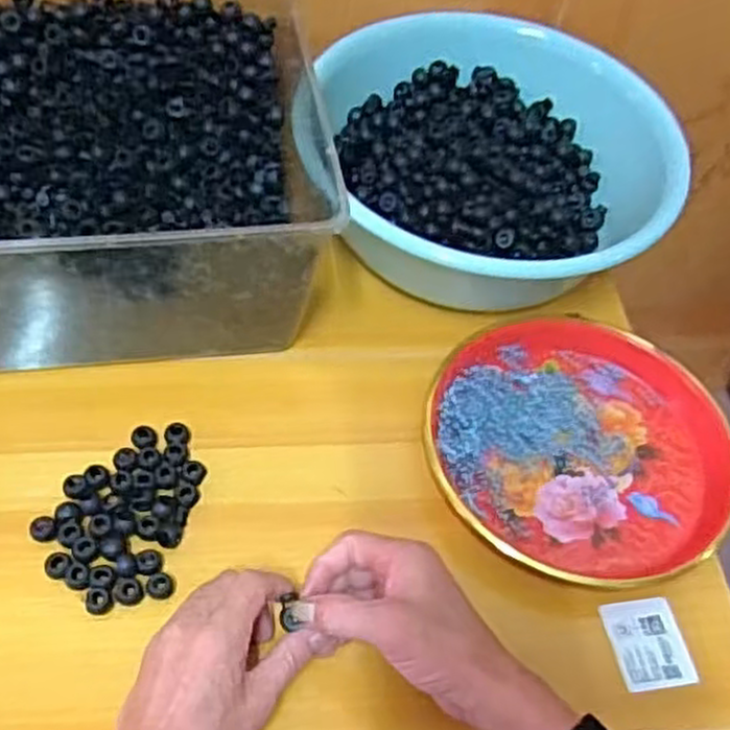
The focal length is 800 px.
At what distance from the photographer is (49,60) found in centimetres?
60.7

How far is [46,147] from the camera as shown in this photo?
59.9 cm

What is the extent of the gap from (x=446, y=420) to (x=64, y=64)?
38.2cm

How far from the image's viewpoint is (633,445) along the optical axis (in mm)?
607

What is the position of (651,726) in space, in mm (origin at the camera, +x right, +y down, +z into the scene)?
(179, 228, 496)

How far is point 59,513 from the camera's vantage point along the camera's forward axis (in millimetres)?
502

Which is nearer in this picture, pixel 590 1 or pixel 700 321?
pixel 590 1

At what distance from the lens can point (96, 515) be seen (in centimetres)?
50.5

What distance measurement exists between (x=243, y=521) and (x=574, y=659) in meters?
0.24

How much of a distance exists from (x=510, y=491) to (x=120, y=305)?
11.82 inches

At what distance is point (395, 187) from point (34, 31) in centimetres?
28.9

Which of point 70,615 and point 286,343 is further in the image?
point 286,343

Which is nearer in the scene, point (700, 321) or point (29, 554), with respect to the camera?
point (29, 554)

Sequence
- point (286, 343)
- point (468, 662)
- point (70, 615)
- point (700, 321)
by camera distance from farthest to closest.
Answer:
point (700, 321), point (286, 343), point (70, 615), point (468, 662)

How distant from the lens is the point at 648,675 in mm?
511

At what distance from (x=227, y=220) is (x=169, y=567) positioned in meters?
0.27

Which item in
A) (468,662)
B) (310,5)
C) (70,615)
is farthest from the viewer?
(310,5)

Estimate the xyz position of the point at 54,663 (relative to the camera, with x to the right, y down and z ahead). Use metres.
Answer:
(-0.189, 0.182, 0.454)

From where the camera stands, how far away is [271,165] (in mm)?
646

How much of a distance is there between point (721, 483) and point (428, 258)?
0.27m

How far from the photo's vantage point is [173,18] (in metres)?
0.64

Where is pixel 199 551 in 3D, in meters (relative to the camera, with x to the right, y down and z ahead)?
(-0.110, 0.125, 0.514)

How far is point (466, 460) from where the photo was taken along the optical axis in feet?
1.88
